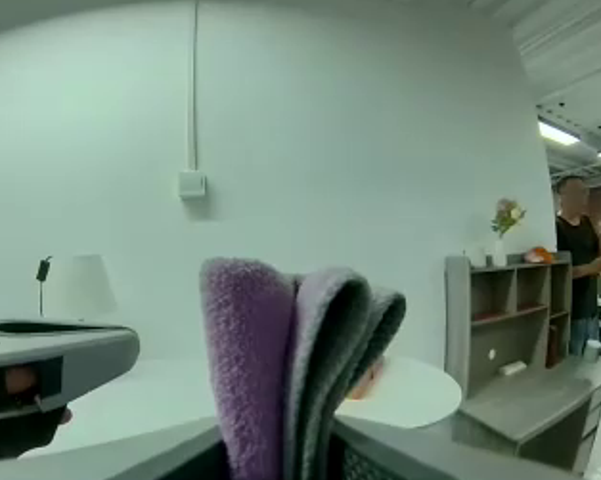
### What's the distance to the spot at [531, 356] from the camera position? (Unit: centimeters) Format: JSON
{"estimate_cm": 124.9}

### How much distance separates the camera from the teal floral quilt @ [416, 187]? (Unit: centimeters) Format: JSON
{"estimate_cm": null}

